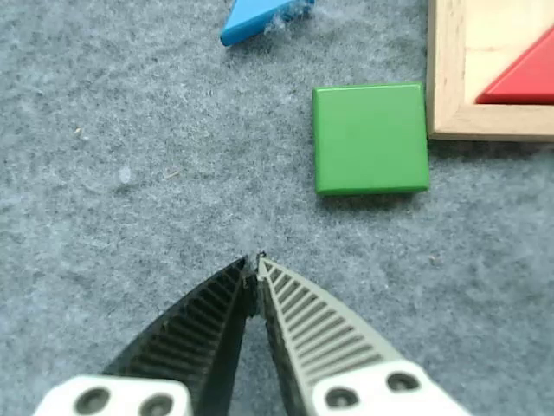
1. How far would I have to move to get from the surface at (537, 161) to the green square at (370, 139) in a straight line, in centimeters?
around 5.7 cm
2. I want to know how far the surface at (112, 69) is from the camera. (Unit: centimeters)
around 14.2 cm
3. Checking: how far is the green square at (370, 139) from my camera right now, in centimeters?
around 12.4 cm
4. Checking: how far is the surface at (537, 161) from my camera right now, in centimeters?
around 13.0 cm
